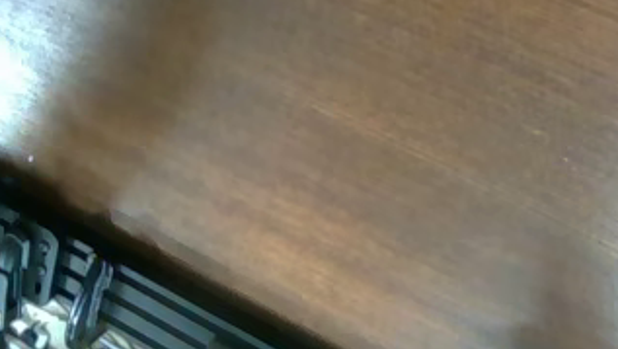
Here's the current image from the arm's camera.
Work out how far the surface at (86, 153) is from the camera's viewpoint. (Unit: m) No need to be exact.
0.43 meters
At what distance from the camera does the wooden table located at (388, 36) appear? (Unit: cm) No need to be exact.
34 centimeters
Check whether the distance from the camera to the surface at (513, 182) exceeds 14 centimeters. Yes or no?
Yes
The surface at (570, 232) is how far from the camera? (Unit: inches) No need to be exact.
13 inches
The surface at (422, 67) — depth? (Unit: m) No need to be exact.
0.34 meters
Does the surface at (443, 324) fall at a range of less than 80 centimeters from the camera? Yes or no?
Yes
